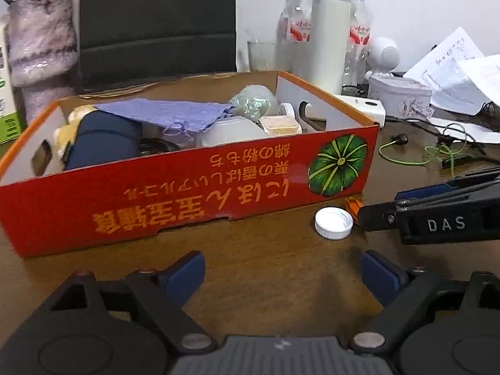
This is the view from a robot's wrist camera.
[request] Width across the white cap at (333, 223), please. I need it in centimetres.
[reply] 3.0 cm
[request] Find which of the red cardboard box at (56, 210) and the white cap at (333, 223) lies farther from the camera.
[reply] The white cap
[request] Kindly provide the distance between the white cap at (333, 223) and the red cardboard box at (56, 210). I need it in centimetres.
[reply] 20.8 cm
